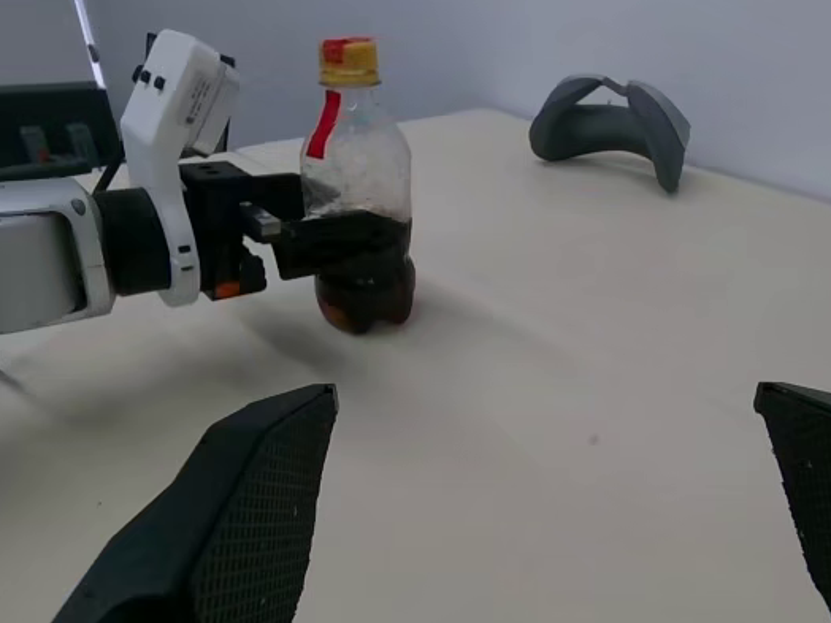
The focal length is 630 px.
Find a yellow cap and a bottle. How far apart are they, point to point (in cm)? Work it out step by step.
Yellow cap: pixel (346, 57), depth ≈ 30.6 cm
Bottle: pixel (357, 157), depth ≈ 32.3 cm
Offset across the image ≈ 4.5 cm
Depth offset = 32.3 − 30.6 = 1.7 cm
Straight-line distance = √(offset across the image² + depth offset²) = √(4.5² + 1.7²) = 4.8 cm
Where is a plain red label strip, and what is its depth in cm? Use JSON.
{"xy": [329, 118], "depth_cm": 31.8}
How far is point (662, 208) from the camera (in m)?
0.62
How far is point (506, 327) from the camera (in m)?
0.42
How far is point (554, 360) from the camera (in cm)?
38.6
